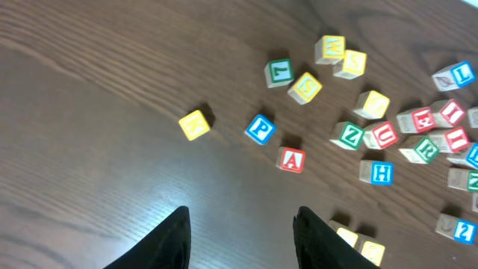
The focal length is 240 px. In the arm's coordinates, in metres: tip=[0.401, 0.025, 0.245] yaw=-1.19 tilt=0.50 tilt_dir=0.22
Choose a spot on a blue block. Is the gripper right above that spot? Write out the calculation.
Blue block: pixel (261, 129)
Where the gripper would land: (223, 163)
Gap right in the image ≈ 0.048 m
Gap up in the image ≈ 0.048 m
Image right, in the arm's axes = (cos(yaw), sin(yaw)) = (cos(-1.19), sin(-1.19)) = (0.372, -0.928)
Image up, in the arm's axes = (-sin(yaw), cos(yaw)) = (0.928, 0.372)
Move = gap right · image right + gap up · image up = 0.048 · (0.372, -0.928) + 0.048 · (0.928, 0.372) = (0.062, -0.027) m
New position = tip + move = (0.401, 0.025) + (0.062, -0.027) = (0.463, -0.002) m
Distance to move = √(0.062² + (-0.027)²) = 0.068 m
Lined up (within 0.02 m)? 0.068 ≥ 0.02, so no
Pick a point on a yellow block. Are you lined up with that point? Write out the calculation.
Yellow block: pixel (377, 101)
Where the gripper would land: (223, 163)
Gap right in the image ≈ 0.207 m
Gap up in the image ≈ 0.089 m
Image right, in the arm's axes = (cos(yaw), sin(yaw)) = (cos(-1.19), sin(-1.19)) = (0.372, -0.928)
Image up, in the arm's axes = (-sin(yaw), cos(yaw)) = (0.928, 0.372)
Move = gap right · image right + gap up · image up = 0.207 · (0.372, -0.928) + 0.089 · (0.928, 0.372) = (0.160, -0.159) m
New position = tip + move = (0.401, 0.025) + (0.160, -0.159) = (0.561, -0.134) m
Distance to move = √(0.160² + (-0.159)²) = 0.226 m
Lined up (within 0.02 m)? 0.226 ≥ 0.02, so no
